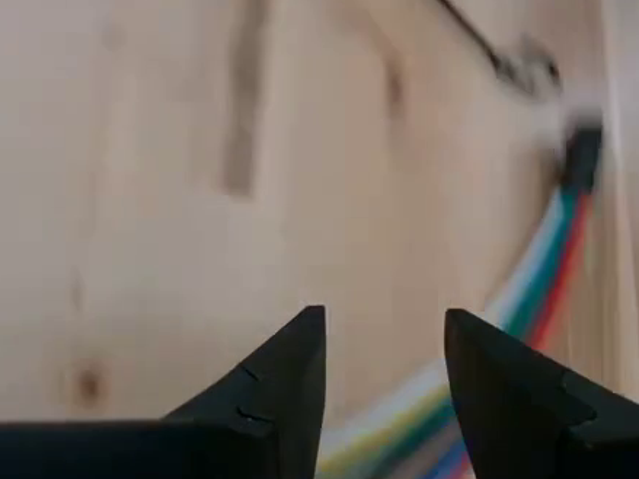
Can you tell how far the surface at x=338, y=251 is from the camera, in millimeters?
approx. 164 mm

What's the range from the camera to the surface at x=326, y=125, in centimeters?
approx. 17 cm

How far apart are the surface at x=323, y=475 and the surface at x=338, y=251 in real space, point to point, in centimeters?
approx. 7 cm

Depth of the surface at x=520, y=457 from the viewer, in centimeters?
approx. 7 cm

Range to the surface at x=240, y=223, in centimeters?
approx. 15 cm

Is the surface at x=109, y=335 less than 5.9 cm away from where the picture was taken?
no

